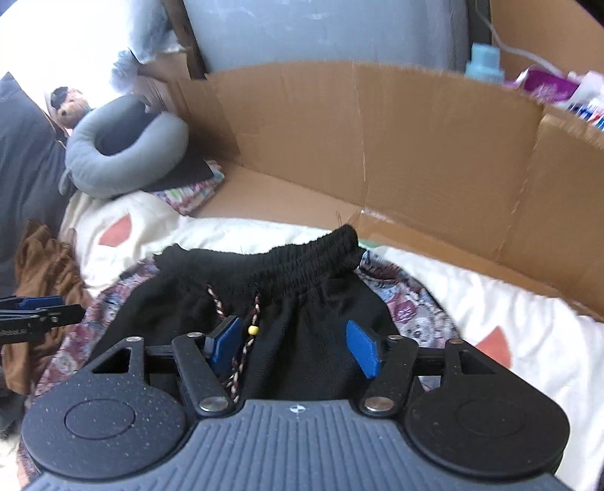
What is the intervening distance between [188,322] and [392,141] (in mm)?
314

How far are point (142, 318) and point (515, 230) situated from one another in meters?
0.462

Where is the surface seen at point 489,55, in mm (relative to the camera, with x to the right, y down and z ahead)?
(224, -232, 203)

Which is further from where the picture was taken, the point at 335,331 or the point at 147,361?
the point at 335,331

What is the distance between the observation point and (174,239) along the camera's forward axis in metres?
0.417

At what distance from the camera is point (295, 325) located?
27.6 cm

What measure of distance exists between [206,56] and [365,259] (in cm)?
47.5

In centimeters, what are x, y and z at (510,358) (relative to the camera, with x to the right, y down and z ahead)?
(21.2, 10.4, 20.4)

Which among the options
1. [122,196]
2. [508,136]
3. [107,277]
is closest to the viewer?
[508,136]

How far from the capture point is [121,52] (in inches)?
15.14

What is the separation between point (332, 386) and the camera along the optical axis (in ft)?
0.739

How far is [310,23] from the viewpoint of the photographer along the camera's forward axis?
26.8 centimetres

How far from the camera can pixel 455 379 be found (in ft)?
0.203

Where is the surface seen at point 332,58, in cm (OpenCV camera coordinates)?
(4.3, -25.3, 29.4)

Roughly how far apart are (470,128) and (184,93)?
519 mm

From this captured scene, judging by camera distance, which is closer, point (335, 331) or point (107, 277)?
point (335, 331)

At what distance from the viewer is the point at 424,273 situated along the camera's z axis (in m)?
0.295

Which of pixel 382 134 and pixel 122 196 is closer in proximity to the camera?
pixel 382 134

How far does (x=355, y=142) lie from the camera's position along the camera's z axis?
33.3 cm

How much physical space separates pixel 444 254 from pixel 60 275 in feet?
2.030

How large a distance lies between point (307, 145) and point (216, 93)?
210 mm

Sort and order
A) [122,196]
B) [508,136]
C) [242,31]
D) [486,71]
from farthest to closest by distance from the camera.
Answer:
[122,196]
[242,31]
[486,71]
[508,136]

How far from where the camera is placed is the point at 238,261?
0.337 meters
